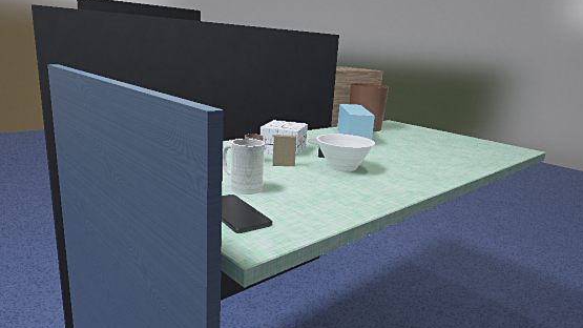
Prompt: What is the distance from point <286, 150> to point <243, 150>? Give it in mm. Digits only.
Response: 230

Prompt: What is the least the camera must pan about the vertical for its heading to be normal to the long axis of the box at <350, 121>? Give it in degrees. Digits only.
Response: 89

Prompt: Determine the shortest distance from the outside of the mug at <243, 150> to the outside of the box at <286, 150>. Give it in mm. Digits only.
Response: 148

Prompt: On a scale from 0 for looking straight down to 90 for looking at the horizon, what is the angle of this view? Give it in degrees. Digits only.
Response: 74

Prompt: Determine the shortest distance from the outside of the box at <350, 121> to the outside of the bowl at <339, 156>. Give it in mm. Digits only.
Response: 190

